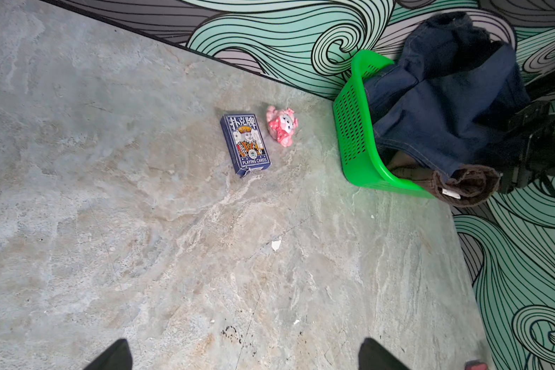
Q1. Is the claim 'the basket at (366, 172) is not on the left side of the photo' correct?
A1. yes

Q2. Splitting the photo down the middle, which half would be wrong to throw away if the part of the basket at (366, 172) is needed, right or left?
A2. right

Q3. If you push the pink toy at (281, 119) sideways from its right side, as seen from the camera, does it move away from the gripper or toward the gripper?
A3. toward the gripper

